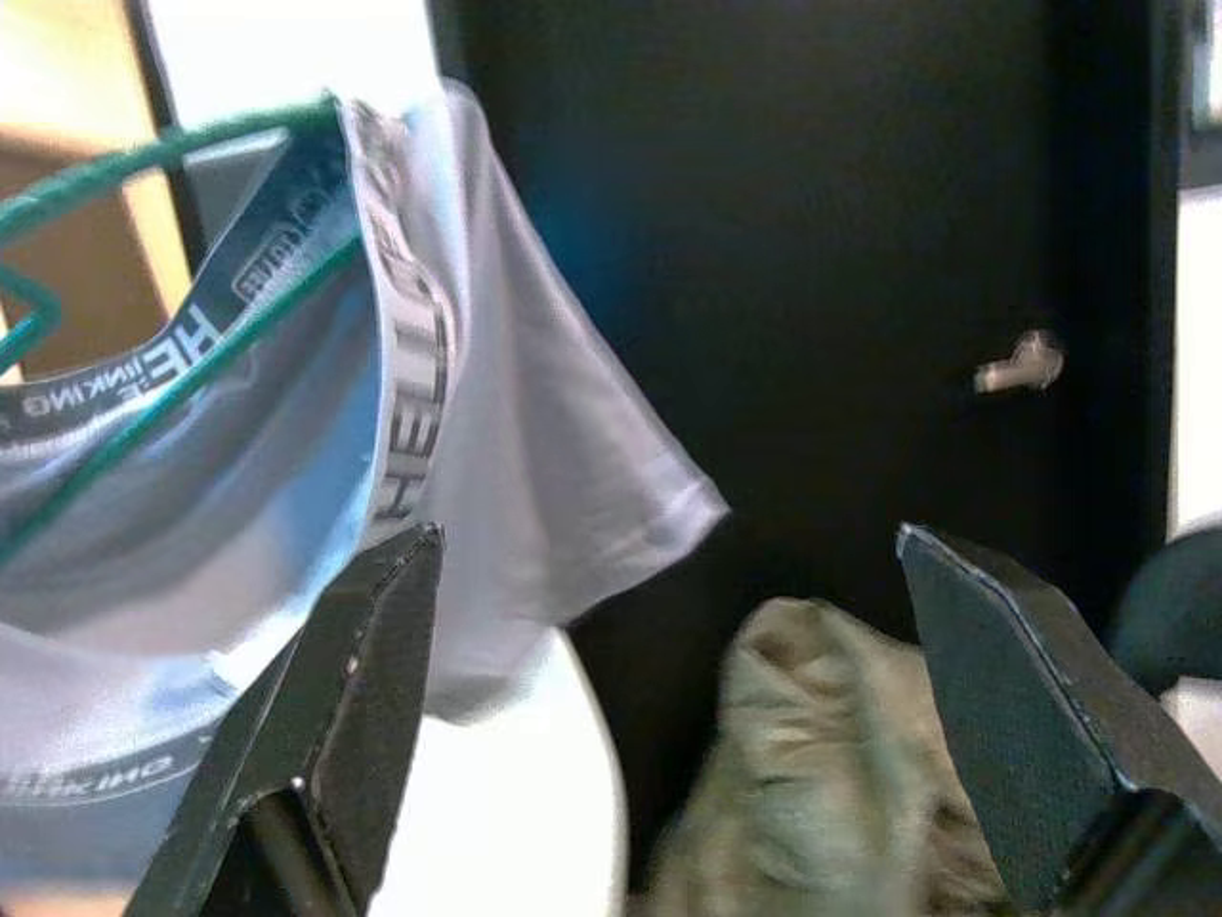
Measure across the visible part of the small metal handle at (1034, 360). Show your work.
True size ≈ 11.6 cm
Endpoints: (987, 395), (1060, 342)
Apparent size = √((1060 - 987)² + (395 - 342)²) = 90 px
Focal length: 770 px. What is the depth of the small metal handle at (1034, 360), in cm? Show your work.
Distance = focal length · true size / apparent size = 770 · 11.6 / 90 = 99.2 cm
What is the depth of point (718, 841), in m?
0.949
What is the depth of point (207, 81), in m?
0.947
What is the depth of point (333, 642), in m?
0.080
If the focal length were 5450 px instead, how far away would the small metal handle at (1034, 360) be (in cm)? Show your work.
Distance = focal length · true size / apparent size = 5450 · 11.6 / 90 = 702.4 cm
